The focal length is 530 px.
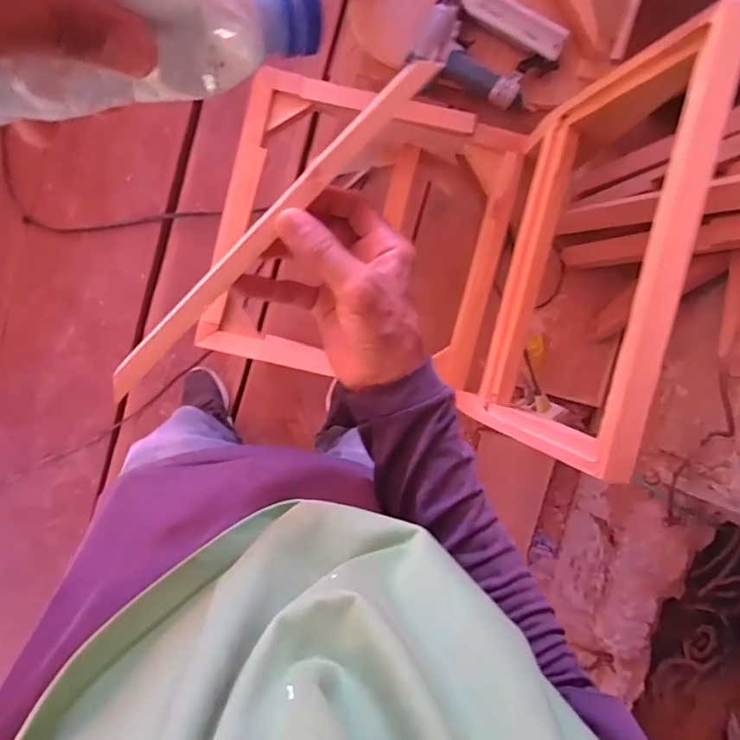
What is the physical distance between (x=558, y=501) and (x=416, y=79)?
103.6 cm

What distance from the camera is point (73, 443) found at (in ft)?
4.34

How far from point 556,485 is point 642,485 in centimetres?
26.2

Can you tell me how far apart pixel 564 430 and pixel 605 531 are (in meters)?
0.69

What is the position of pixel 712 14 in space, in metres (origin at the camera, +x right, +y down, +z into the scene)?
(0.329, -0.342, 0.505)

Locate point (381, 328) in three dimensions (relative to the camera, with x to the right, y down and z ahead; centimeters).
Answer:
(0.7, -2.5, 32.1)

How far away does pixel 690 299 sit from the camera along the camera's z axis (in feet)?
3.31

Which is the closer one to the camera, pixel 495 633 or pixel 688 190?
pixel 495 633

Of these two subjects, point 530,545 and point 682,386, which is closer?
point 682,386

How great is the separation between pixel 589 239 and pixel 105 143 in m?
1.14

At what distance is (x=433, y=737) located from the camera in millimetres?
172

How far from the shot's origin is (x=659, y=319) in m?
0.50

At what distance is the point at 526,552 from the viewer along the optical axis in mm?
1341

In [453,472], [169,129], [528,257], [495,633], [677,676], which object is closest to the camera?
[495,633]

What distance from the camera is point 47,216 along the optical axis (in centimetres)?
126.1

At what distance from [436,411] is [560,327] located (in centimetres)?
109.8

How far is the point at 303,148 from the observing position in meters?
1.29

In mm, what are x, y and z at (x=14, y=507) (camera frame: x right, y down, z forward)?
(-902, 350, 1333)

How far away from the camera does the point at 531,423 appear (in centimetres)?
70.8

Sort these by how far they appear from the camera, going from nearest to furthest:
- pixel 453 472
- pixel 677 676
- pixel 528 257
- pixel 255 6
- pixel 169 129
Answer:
pixel 255 6 → pixel 453 472 → pixel 528 257 → pixel 169 129 → pixel 677 676

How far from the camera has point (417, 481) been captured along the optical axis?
346 mm

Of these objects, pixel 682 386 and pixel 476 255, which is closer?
pixel 476 255

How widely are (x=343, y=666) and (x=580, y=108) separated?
29.19 inches
